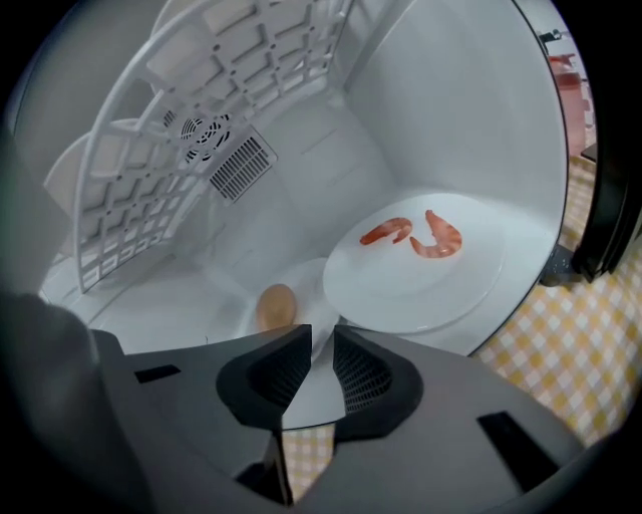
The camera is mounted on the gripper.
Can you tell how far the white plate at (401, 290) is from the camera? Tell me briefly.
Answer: 3.8 in or so.
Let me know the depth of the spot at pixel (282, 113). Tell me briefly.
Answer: Approximately 6.2 in.
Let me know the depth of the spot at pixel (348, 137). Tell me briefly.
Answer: 7.0 in or so.
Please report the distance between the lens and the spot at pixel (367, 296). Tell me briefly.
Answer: It's 4.4 in away.
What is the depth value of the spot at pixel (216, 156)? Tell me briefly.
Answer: About 6.1 in from the camera.
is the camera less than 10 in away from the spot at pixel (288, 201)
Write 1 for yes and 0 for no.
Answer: 1
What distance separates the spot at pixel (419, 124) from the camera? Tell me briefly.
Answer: Maybe 3.9 in.
